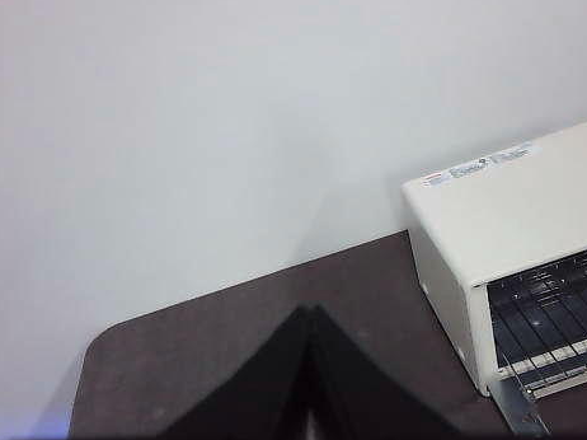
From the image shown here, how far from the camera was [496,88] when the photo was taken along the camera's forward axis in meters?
0.87

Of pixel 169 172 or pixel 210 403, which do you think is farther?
pixel 169 172

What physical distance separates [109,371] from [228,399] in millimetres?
883

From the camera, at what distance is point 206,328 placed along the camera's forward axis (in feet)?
3.02

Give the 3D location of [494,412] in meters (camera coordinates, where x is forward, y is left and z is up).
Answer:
(0.662, -0.231, -0.221)

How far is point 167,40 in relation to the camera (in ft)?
2.54

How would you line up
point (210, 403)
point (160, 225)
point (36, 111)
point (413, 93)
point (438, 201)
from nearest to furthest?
point (210, 403)
point (438, 201)
point (36, 111)
point (413, 93)
point (160, 225)

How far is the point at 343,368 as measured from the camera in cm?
9.8

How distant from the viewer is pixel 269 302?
0.93m

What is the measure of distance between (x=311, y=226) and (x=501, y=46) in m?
0.40

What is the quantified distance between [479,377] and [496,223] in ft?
0.58

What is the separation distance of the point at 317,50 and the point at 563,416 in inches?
21.75

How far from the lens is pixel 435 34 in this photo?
815 mm

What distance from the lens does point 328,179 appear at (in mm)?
914

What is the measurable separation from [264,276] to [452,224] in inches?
16.88

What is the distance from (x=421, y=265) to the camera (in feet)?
2.47

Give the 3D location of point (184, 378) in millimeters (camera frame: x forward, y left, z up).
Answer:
(846, 157, -229)

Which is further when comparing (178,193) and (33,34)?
(178,193)

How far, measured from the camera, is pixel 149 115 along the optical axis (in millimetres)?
824

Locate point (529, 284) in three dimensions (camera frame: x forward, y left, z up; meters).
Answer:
(0.745, -0.306, -0.083)

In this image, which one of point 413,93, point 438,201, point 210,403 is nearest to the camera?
point 210,403

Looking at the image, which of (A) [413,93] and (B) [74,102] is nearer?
(B) [74,102]

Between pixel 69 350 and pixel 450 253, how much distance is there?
71.8cm
